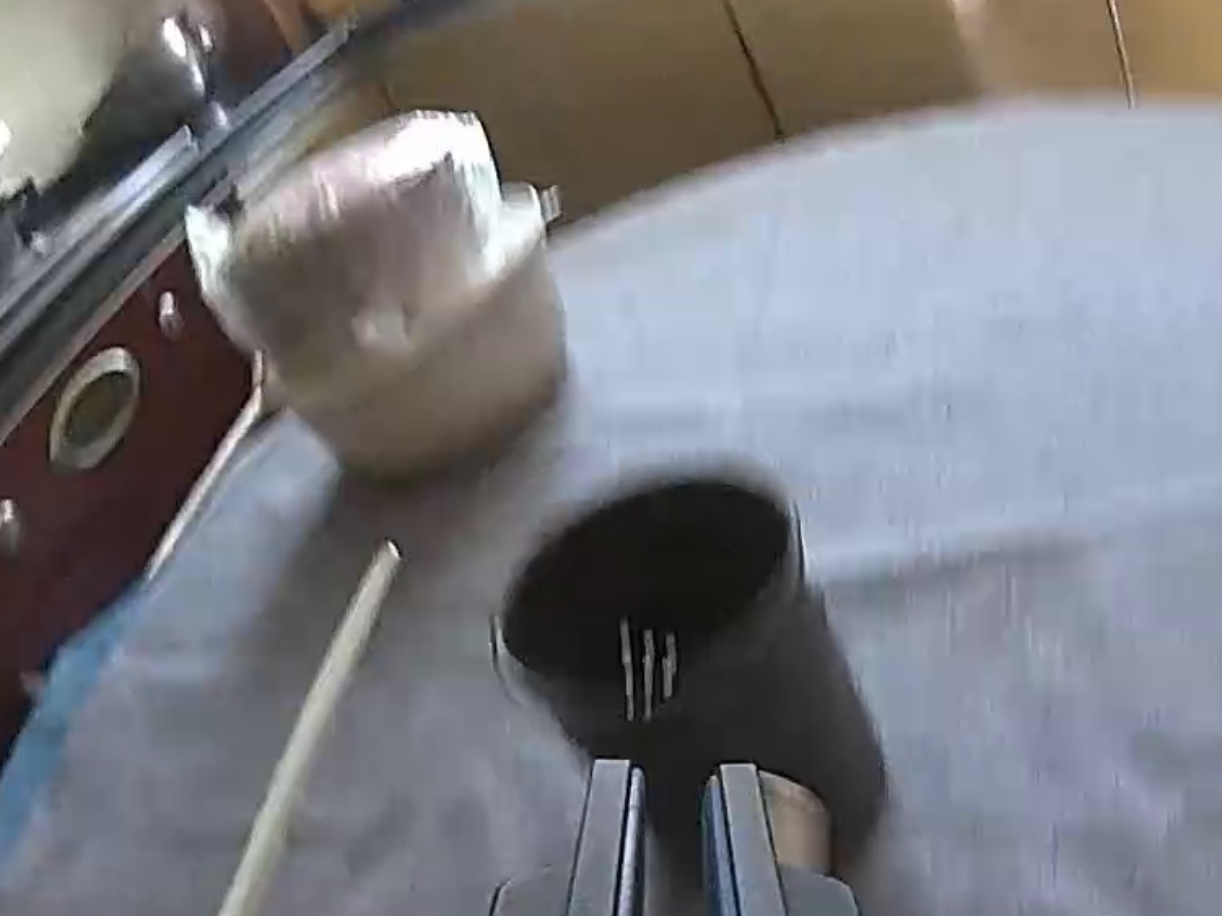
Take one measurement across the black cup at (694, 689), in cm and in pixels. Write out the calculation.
Physical size ≈ 6.8 cm
Edges: (568, 736), (834, 638)
Apparent size = √((834 - 568)² + (736 - 638)²) = 283 px
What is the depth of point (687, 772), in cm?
23.1
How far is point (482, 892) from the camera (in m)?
0.316
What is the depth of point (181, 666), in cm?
49.3
